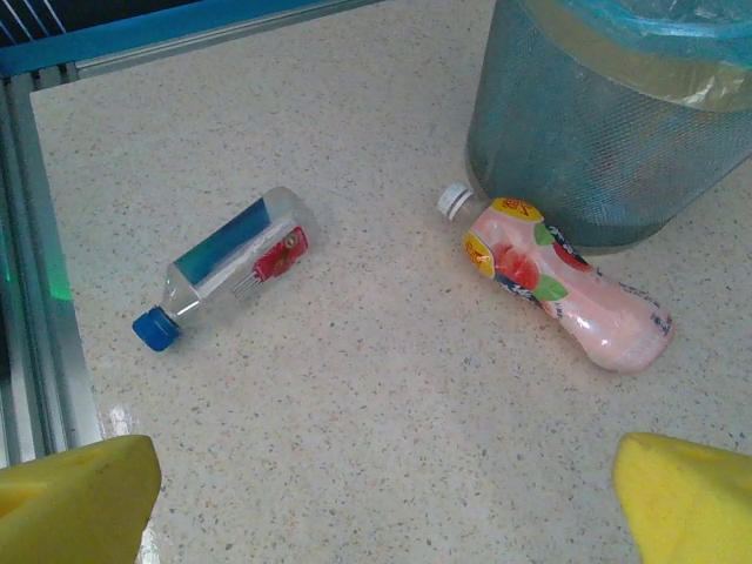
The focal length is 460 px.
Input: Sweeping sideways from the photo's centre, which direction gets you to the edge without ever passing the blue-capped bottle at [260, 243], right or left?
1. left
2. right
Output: 2
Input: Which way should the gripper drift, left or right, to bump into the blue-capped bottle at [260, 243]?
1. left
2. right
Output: 1
